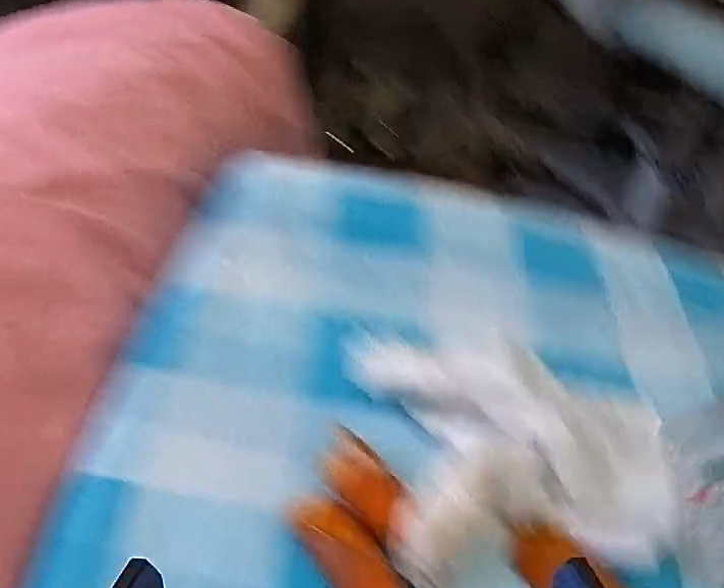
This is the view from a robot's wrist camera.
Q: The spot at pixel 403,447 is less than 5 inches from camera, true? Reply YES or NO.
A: NO
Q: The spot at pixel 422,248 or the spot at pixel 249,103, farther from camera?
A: The spot at pixel 249,103
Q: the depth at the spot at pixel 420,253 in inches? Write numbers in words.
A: Fourteen inches
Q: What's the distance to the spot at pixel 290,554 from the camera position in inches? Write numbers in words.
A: Eight inches
